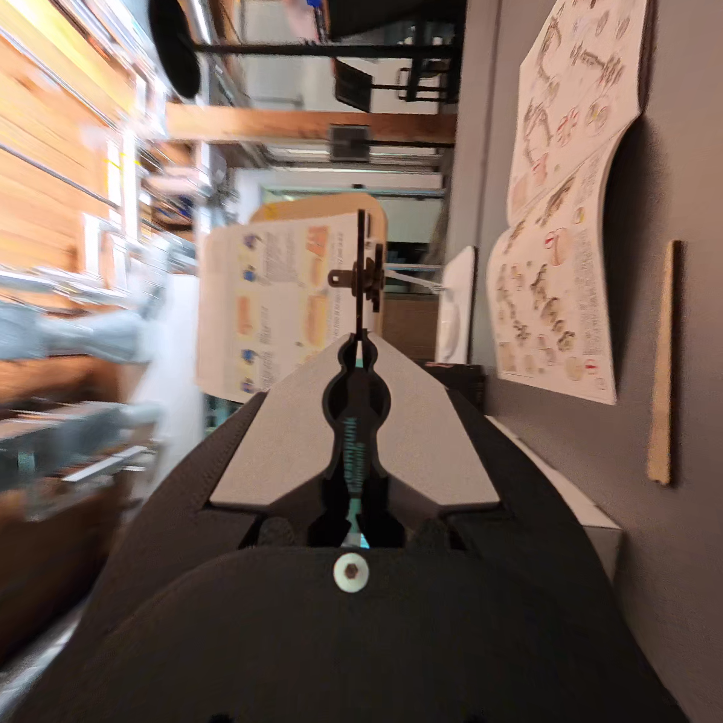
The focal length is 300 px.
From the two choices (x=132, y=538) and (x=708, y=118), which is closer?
(x=132, y=538)

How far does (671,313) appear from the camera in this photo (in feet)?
0.432

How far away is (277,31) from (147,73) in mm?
3216

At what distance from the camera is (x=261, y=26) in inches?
168.35

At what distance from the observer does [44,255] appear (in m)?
2.375

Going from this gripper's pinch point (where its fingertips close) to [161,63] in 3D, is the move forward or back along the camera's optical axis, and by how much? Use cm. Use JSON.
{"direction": "forward", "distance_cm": 130.6}

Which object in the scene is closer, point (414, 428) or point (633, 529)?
point (414, 428)

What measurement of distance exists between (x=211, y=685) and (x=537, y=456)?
242 mm

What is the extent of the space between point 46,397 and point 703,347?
3.538 meters

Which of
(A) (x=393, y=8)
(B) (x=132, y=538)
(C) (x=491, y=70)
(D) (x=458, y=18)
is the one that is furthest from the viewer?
(D) (x=458, y=18)

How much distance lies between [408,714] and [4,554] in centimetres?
363.0

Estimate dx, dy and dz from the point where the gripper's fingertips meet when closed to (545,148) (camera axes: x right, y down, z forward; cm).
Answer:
(14.4, -15.1, 8.2)

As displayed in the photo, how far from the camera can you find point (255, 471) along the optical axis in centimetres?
7.1

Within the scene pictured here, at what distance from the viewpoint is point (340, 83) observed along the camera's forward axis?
7.692 feet

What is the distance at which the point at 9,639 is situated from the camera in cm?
217.0

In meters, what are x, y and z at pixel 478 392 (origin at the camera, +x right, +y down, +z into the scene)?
(0.129, 0.035, 0.335)

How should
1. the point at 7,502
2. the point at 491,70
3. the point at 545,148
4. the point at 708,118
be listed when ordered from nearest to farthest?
the point at 708,118, the point at 545,148, the point at 491,70, the point at 7,502

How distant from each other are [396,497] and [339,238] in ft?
1.311

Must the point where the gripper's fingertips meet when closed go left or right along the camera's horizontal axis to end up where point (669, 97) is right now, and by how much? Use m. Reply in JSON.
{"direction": "right", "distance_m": 0.143}

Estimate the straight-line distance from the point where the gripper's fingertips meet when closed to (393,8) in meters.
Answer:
0.919

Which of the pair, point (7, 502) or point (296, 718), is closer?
point (296, 718)

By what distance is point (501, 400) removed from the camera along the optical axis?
29.4 cm

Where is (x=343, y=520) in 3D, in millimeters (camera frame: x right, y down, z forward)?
(-18, 161, 308)

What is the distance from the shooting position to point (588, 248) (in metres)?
0.163

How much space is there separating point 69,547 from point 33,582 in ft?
0.958

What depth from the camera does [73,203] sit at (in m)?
2.588

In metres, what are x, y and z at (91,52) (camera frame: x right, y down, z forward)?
(-1.890, -2.164, 2.124)
